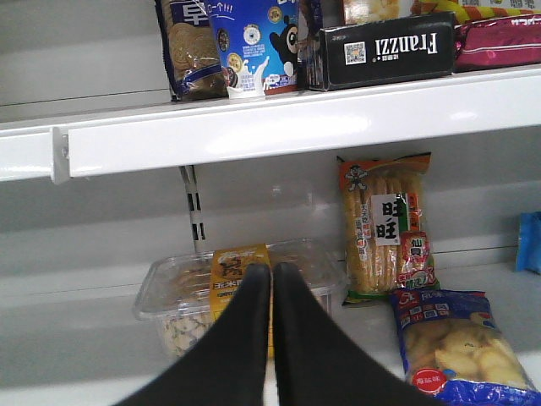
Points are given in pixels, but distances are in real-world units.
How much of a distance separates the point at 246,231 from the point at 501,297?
1.190ft

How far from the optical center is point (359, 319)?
542 millimetres

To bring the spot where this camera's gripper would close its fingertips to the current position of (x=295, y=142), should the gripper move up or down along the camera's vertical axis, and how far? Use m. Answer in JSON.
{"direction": "up", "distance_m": 0.057}

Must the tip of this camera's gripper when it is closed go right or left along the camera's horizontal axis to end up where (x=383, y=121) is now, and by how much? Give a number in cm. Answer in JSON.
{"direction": "right", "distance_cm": 6.4}

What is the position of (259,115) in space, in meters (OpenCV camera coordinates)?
(-0.007, -0.043, 0.242)

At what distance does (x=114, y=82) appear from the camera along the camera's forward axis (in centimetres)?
59.0

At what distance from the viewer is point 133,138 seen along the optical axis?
9.55 inches

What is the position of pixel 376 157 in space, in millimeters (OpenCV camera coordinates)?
(154, -47, 617)

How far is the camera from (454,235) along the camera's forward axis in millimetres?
656

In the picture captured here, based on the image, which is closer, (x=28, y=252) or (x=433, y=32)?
(x=433, y=32)

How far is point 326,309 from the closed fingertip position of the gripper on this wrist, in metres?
0.385

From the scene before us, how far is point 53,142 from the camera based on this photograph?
0.867ft

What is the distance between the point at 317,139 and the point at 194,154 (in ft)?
0.235

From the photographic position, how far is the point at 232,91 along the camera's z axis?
37.8cm

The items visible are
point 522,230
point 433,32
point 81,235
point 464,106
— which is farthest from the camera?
point 81,235

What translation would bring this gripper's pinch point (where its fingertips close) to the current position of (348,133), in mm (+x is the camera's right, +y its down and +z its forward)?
(44, -63, 121)

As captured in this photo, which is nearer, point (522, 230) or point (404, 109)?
point (404, 109)

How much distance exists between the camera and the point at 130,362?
511 mm

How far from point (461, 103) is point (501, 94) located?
2.2 centimetres

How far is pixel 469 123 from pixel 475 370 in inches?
10.07

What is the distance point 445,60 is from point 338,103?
0.080m

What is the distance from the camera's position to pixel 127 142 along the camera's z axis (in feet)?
0.796

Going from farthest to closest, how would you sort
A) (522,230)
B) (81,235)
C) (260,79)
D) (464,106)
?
1. (81,235)
2. (522,230)
3. (260,79)
4. (464,106)

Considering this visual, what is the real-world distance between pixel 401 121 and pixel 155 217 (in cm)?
48.5

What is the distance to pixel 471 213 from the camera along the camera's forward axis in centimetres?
64.7

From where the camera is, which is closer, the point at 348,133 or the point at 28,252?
the point at 348,133

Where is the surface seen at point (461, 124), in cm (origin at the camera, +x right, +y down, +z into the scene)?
(10.7, -3.7, 23.9)
